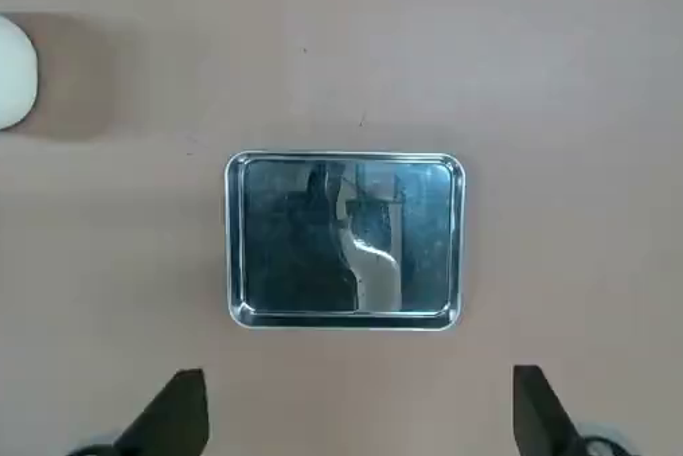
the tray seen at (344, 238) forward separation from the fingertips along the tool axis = 44 centimetres.
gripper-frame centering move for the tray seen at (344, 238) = Left: 5 centimetres and down: 5 centimetres.
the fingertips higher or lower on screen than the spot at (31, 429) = Higher.
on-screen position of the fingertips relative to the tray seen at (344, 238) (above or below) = Below.
